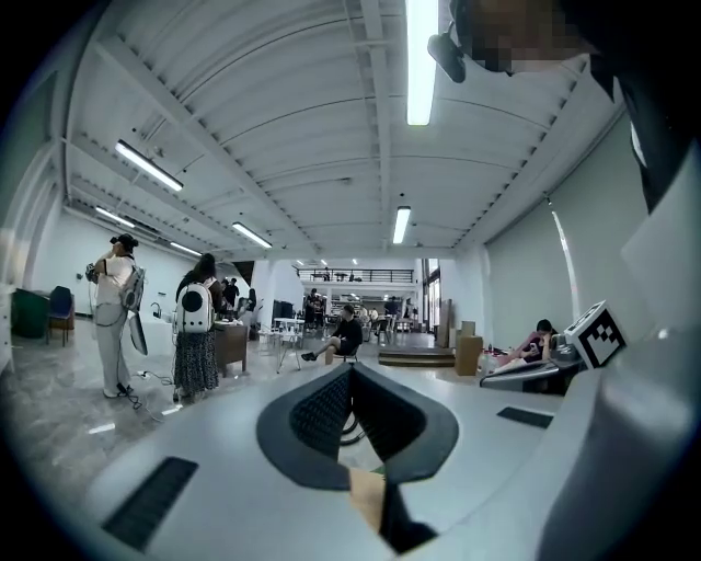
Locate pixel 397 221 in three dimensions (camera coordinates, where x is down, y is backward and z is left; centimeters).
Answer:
(-98.5, -251.5, -76.9)

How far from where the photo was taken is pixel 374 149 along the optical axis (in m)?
1.598

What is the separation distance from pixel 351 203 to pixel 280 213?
4.306 feet

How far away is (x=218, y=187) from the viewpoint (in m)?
2.095

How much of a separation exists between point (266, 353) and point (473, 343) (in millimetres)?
4296

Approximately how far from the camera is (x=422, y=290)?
5.077m

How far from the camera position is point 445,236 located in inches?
135.88

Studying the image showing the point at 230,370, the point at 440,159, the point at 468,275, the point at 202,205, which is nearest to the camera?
the point at 440,159

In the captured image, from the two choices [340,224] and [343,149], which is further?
[340,224]

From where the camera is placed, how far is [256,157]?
165.6cm

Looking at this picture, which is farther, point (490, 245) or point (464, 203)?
point (490, 245)

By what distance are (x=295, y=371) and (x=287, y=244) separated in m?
3.289

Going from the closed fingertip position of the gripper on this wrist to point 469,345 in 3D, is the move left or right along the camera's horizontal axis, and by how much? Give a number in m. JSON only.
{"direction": "right", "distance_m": 2.232}

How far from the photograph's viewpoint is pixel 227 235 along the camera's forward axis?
3.526 meters

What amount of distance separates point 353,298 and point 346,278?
0.697 metres

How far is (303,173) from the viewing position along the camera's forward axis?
200.5 centimetres

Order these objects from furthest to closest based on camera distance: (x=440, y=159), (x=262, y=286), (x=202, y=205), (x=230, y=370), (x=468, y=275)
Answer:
(x=262, y=286)
(x=468, y=275)
(x=202, y=205)
(x=230, y=370)
(x=440, y=159)

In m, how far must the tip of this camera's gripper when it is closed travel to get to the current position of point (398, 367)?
3.727

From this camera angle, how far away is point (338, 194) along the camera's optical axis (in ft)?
8.007

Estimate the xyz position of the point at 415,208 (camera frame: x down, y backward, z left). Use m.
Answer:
(-1.305, -2.646, -1.164)

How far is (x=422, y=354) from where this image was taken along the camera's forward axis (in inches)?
134.33

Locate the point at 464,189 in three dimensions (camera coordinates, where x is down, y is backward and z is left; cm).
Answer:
(-141.2, -198.9, -173.2)

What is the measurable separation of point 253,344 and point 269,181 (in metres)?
3.923

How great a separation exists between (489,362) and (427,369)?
1226mm

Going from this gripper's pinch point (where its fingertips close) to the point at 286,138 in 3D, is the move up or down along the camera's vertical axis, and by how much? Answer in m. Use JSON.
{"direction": "up", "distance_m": 1.681}

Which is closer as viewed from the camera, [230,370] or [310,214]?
[230,370]

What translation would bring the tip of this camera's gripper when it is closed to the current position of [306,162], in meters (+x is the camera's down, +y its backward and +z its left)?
(-1.602, -1.711, 0.557)
